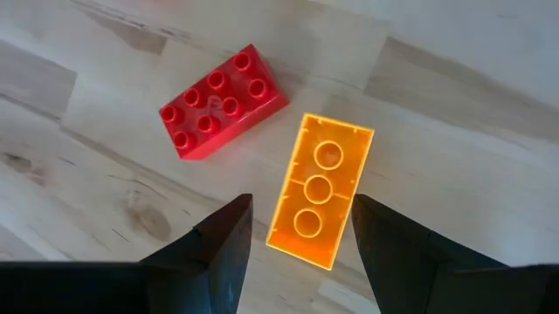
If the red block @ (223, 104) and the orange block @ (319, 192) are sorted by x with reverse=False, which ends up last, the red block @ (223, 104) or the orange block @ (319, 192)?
The orange block.
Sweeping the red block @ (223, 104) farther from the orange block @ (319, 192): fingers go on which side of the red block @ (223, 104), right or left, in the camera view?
Right.
